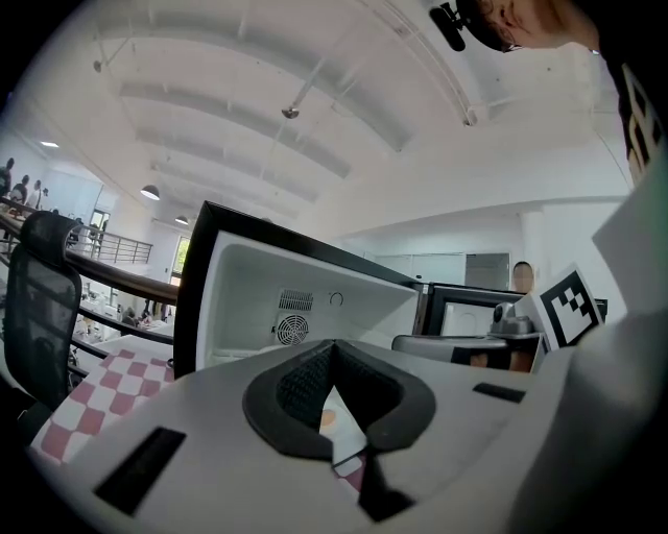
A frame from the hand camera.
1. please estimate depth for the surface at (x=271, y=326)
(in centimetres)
34.0
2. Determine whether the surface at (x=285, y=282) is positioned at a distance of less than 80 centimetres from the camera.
yes
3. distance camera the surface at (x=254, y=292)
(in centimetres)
32.0
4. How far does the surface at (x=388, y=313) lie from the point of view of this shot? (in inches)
14.3
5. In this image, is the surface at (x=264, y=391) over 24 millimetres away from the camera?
yes
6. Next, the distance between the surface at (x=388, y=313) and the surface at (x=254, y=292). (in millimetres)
316
